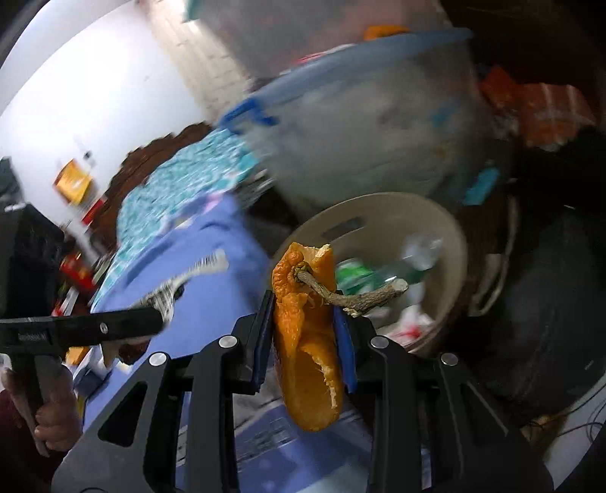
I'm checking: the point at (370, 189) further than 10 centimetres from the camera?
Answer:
yes
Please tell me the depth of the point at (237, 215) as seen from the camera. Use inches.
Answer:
approx. 17.8 inches
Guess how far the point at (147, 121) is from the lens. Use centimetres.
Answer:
approx. 181.1 centimetres
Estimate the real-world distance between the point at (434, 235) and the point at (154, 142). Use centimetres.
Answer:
approx. 259.4 centimetres
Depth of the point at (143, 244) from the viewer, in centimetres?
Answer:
approx. 90.7 centimetres
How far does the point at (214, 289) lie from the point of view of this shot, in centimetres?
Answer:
approx. 27.7 centimetres
